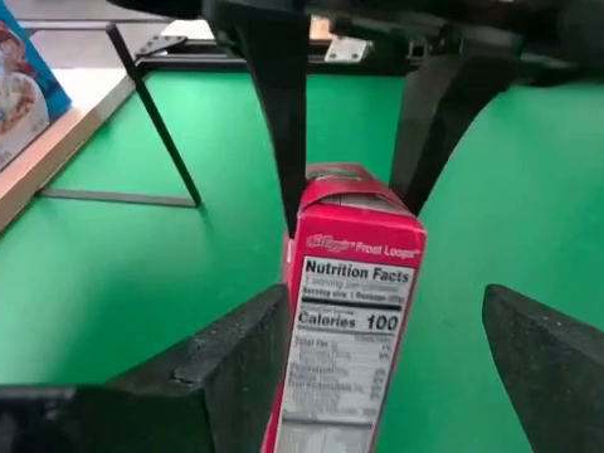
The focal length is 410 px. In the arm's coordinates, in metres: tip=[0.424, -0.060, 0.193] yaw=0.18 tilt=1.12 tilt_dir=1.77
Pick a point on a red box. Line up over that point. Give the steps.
Red box: at (354, 252)
Where the gripper would land: (384, 378)
Error right in the image ≈ -0.009 m
Error up in the image ≈ 0.023 m
Image right, in the arm's axes = (cos(yaw), sin(yaw)) = (cos(0.18), sin(0.18)) = (0.984, 0.179)
Image up, in the arm's axes = (-sin(yaw), cos(yaw)) = (-0.179, 0.984)
Move = error right * image right + error up * image up = -0.009 * (0.984, 0.179) + 0.023 * (-0.179, 0.984) = (-0.013, 0.021) m
Target = tip + move = (0.424, -0.060) + (-0.013, 0.021) = (0.411, -0.039) m
Distance to move = sqrt((-0.013)^2 + 0.021^2) = 0.025 m
Already lined up (within 0.02 m)? 0.025 >= 0.02, so no
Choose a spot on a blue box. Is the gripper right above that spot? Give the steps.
Blue box: at (8, 100)
Where the gripper would land: (384, 378)
Error right in the image ≈ -0.206 m
Error up in the image ≈ 0.151 m
Image right, in the arm's axes = (cos(yaw), sin(yaw)) = (cos(0.18), sin(0.18)) = (0.984, 0.179)
Image up, in the arm's axes = (-sin(yaw), cos(yaw)) = (-0.179, 0.984)
Move = error right * image right + error up * image up = -0.206 * (0.984, 0.179) + 0.151 * (-0.179, 0.984) = (-0.230, 0.112) m
Target = tip + move = (0.424, -0.060) + (-0.230, 0.112) = (0.194, 0.052) m
Distance to move = sqrt((-0.230)^2 + 0.112^2) = 0.256 m
Lined up (within 0.02 m)? 0.256 >= 0.02, so no
